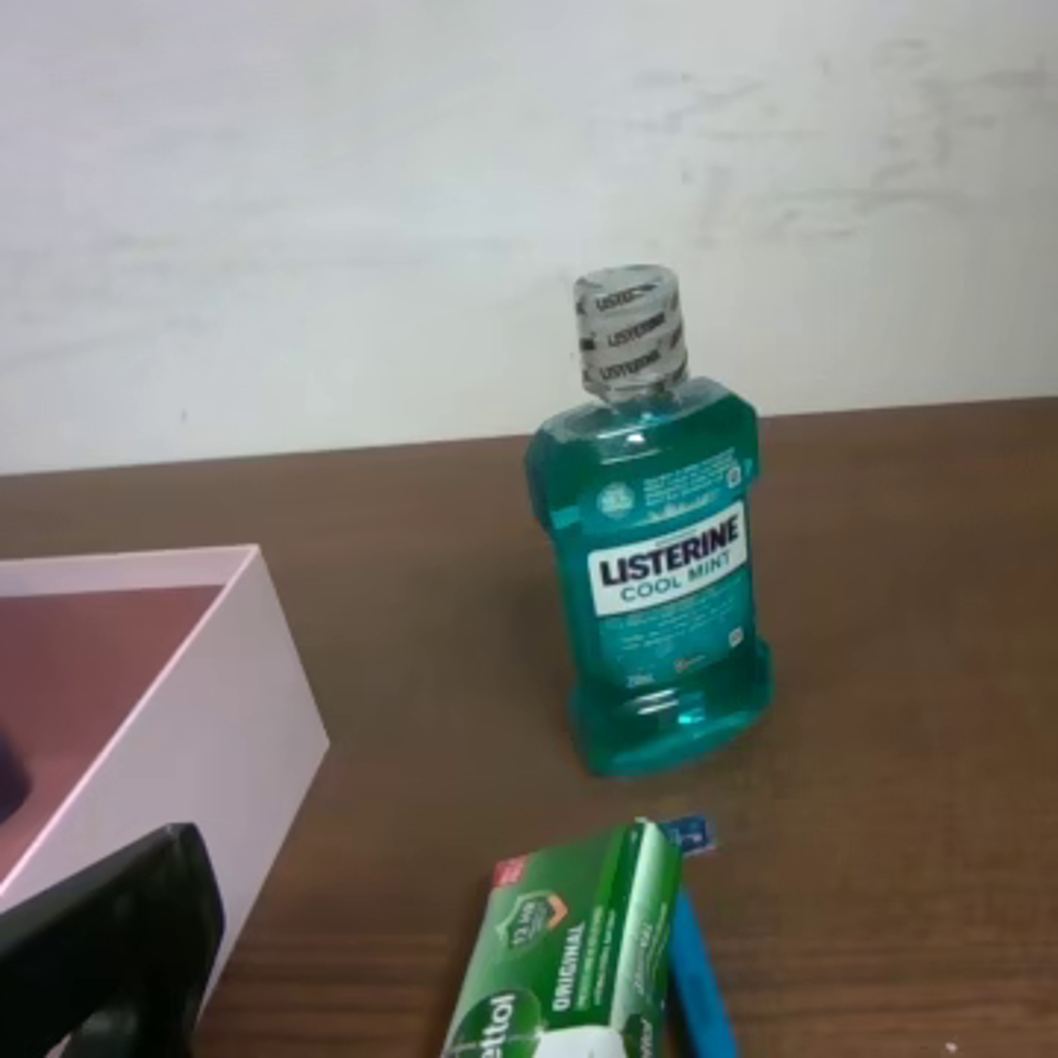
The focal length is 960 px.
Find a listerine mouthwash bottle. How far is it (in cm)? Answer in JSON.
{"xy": [645, 456], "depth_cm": 28.9}
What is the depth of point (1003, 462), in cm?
54.0
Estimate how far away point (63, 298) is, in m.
0.60
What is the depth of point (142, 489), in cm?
61.2
